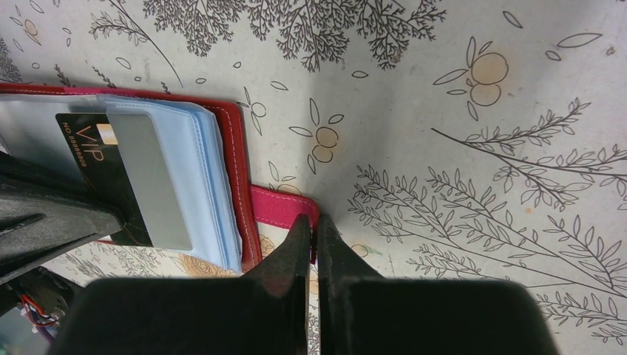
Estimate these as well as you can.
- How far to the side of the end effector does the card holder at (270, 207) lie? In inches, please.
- Left by 0.8 in.
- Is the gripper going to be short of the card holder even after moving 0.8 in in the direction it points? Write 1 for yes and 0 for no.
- 0
